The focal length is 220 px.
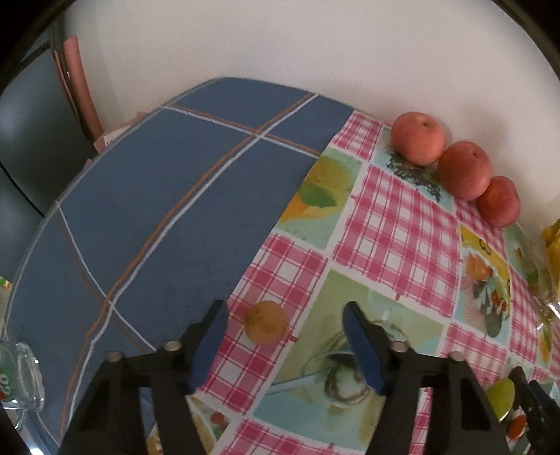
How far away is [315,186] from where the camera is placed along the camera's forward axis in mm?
187

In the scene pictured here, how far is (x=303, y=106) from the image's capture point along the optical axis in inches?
10.42

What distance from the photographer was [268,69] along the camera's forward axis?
0.937 ft

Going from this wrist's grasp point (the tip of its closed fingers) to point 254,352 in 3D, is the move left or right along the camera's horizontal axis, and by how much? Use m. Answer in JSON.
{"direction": "left", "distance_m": 0.018}

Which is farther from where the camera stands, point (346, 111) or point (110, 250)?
point (346, 111)

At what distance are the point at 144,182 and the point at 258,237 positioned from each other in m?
0.141

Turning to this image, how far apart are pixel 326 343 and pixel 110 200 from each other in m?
0.243

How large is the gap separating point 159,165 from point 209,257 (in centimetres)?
13.3

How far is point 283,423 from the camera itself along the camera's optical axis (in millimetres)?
103

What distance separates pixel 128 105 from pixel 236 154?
672 millimetres

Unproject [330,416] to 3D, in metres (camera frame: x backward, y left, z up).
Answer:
(-0.107, -0.031, -0.112)

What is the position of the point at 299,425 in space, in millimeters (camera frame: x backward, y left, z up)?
(-103, -10, -116)

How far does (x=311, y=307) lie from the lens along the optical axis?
0.141 meters

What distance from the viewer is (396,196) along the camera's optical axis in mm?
190

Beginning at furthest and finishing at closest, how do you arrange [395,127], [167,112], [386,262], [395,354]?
1. [167,112]
2. [395,127]
3. [386,262]
4. [395,354]

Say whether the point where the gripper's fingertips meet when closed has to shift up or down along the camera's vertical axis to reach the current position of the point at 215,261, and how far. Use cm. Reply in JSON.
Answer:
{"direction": "up", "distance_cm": 2.4}

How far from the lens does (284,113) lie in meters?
0.250

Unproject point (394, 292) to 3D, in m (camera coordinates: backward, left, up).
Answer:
(-0.148, -0.086, -0.036)

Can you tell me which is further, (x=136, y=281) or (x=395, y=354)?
(x=136, y=281)

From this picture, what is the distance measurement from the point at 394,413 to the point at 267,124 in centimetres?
28.1

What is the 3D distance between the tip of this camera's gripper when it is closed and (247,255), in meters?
0.045

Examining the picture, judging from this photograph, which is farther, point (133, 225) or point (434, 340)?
point (133, 225)

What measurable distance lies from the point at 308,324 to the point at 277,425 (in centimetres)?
7.4

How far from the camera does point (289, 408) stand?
0.109 meters

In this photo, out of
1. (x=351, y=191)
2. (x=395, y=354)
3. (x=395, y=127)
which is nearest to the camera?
(x=395, y=354)

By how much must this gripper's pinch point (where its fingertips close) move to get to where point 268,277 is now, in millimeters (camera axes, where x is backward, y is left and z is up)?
(-18, 11, 13)

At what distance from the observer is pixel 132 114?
49.6cm
